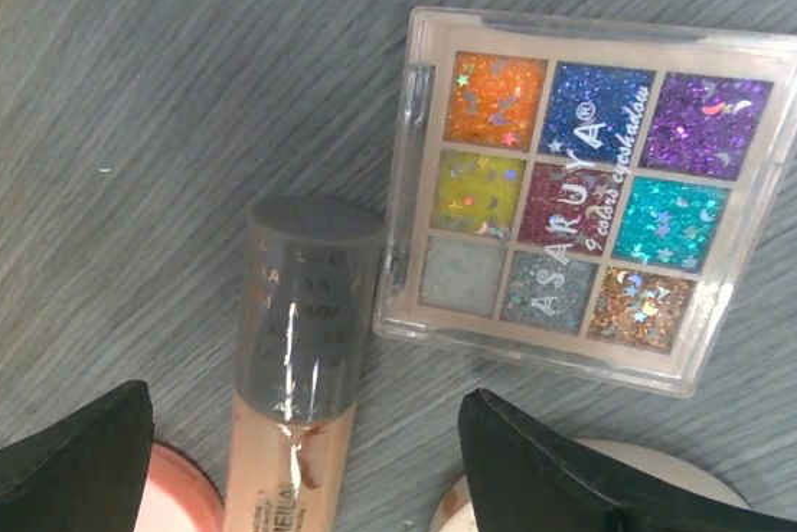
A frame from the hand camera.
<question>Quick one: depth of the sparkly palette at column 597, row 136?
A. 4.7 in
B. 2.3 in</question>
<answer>A</answer>
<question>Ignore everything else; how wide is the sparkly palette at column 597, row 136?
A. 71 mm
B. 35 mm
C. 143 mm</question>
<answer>A</answer>
